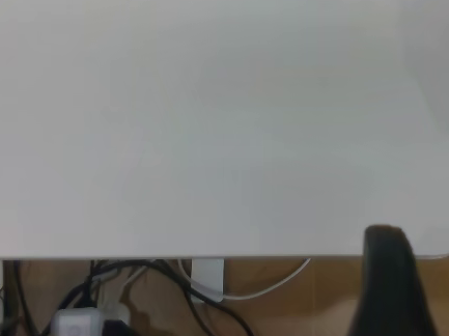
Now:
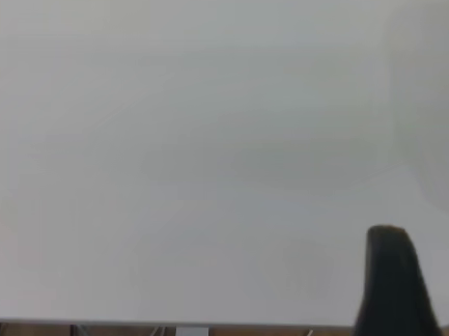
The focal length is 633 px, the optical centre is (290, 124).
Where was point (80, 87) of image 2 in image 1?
[74, 18]
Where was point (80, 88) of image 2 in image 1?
[74, 19]
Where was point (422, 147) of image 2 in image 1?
[434, 70]
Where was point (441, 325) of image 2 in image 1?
out of view
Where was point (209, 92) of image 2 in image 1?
[210, 19]
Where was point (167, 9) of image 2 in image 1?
out of view
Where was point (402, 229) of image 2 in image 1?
[413, 156]
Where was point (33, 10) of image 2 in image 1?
out of view
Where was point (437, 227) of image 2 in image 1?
[448, 153]
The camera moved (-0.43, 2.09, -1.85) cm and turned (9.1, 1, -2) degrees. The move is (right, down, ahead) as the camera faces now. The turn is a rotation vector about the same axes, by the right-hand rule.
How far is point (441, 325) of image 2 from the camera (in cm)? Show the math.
Same point in image 1: out of view, so can't triangulate
Depth by eye ≈ 44.6 cm
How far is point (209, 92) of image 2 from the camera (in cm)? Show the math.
Same point in image 1: (210, 19)
Lens distortion: small
With the camera's turn undone = (210, 19) rotated by (-9.1, -1, 2) degrees = (202, 117)
Shift in y = 117 − 92 = 25 px
Pixels from centre = 117 − 124 = -7 px
Depth = (focal length × move down − pixels from centre × move ahead) ÷ shift = (633 × 2.09 − (-7) × (-1.85)) ÷ 25 = (1322.97 − 12.95) ÷ 25 = 1310.02 ÷ 25 = 52.4 cm
